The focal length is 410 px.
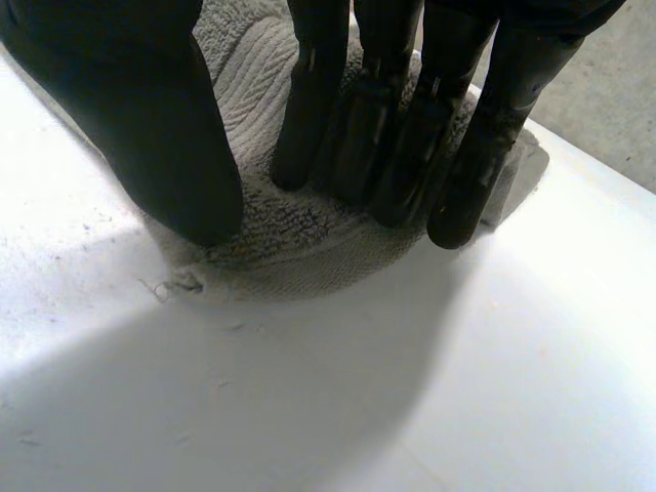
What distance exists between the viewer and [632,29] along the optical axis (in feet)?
1.473

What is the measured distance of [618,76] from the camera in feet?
1.539

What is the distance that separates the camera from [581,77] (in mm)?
489

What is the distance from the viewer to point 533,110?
1.733 feet

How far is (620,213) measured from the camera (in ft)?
1.283

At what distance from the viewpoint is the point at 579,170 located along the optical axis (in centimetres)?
43.9

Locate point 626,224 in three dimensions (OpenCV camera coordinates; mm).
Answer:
(286, -17, 378)

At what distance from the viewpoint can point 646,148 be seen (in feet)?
1.559

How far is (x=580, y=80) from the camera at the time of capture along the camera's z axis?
49.0cm

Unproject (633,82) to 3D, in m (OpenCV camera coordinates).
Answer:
(0.358, -0.186, 0.463)

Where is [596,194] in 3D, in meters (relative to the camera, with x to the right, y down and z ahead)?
(0.274, -0.049, 0.403)

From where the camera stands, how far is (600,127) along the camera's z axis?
0.494 metres
